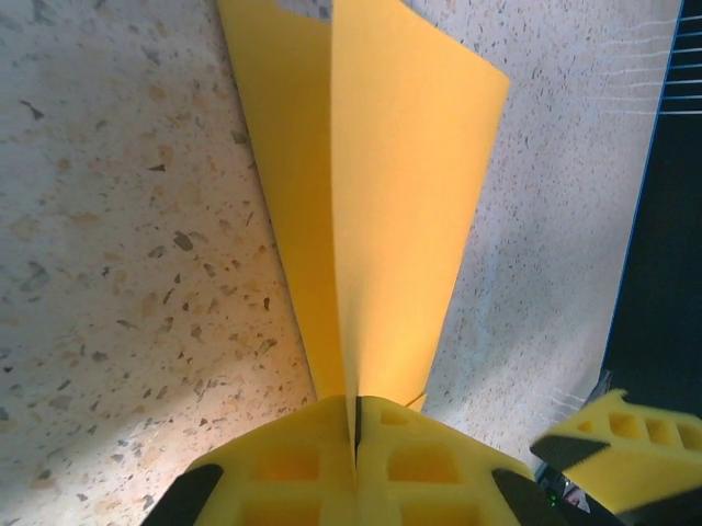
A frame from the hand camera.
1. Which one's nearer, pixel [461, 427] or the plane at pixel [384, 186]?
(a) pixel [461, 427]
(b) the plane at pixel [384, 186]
b
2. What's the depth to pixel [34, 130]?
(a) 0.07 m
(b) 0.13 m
a
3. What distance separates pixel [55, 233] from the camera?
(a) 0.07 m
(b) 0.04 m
a
